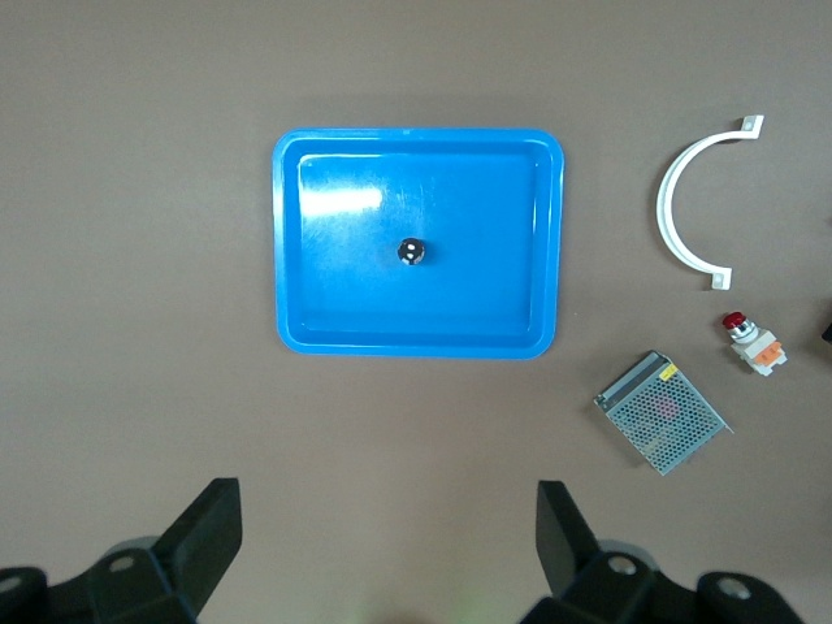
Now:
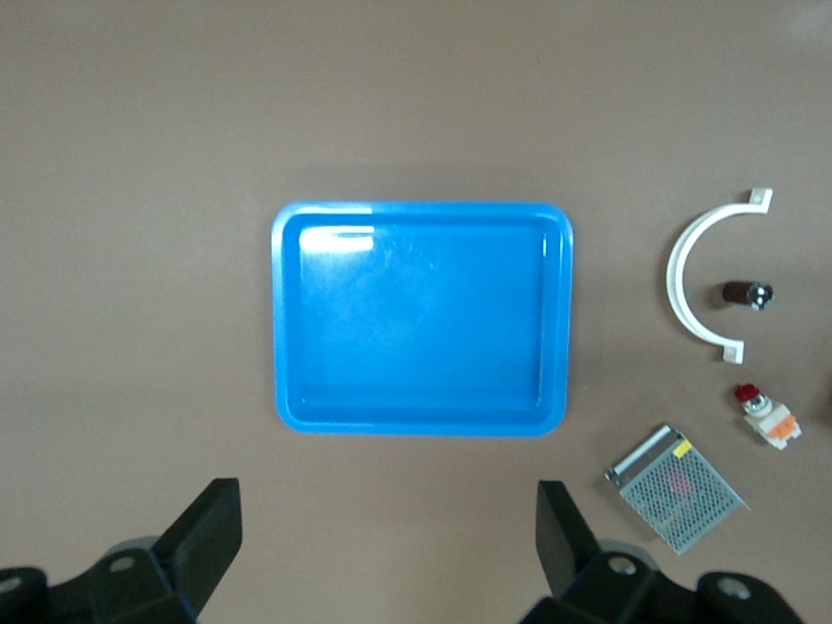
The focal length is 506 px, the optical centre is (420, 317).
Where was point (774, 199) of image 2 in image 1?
[765, 126]
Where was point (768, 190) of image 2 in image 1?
[760, 116]
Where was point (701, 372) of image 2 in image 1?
[689, 299]
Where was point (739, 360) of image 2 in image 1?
[726, 287]
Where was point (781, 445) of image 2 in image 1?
[767, 371]
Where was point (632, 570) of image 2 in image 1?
on the gripper
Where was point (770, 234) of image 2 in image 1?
[761, 162]
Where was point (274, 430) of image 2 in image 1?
[276, 354]
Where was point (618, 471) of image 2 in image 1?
[606, 396]
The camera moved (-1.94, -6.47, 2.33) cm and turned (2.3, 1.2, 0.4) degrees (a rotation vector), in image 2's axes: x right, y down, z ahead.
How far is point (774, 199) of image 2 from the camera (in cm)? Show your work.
In image 1: (765, 126)
Lens distortion: small
With the camera's turn undone = (765, 126) rotated by (-2.3, -1.2, -0.4) degrees = (744, 149)
Parallax in y = 149 - 199 = -50 px
Pixels from centre = 149 - 317 = -168 px
Depth = (focal length · move down - pixels from centre · move ahead) / parallax = (506 · (-6.47) - (-168) · 2.33) / (-50) = (-3273.82 - (-391.44)) / (-50) = -2882.38 / (-50) = 57.6 cm
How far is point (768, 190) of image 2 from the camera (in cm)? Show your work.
In image 1: (760, 116)
Lens distortion: small
With the camera's turn undone = (760, 116) rotated by (-2.3, -1.2, -0.4) degrees = (739, 139)
Parallax in y = 139 - 190 = -51 px
Pixels from centre = 139 - 317 = -178 px
Depth = (focal length · move down - pixels from centre · move ahead) / parallax = (506 · (-6.47) - (-178) · 2.33) / (-51) = (-3273.82 - (-414.74)) / (-51) = -2859.08 / (-51) = 56.1 cm
